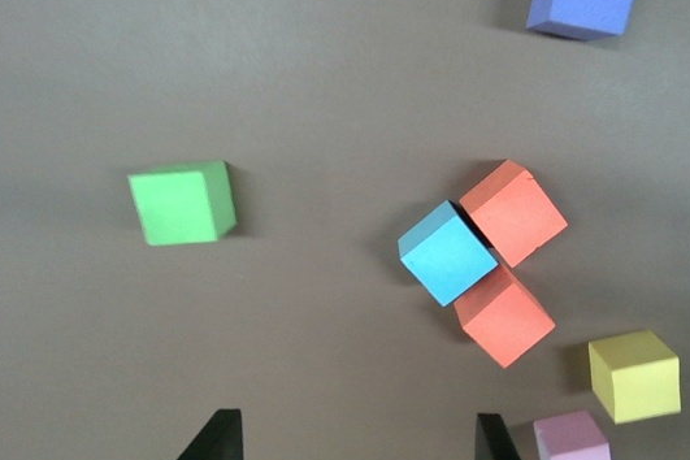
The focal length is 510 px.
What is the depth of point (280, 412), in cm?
54.9
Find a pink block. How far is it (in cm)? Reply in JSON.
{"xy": [575, 451], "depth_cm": 50.1}
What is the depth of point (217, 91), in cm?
44.7
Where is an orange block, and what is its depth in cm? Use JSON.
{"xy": [508, 205], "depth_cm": 42.1}
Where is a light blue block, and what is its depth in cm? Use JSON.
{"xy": [439, 250], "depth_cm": 43.2}
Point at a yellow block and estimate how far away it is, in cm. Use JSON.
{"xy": [636, 370], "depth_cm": 47.2}
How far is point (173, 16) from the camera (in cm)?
42.7
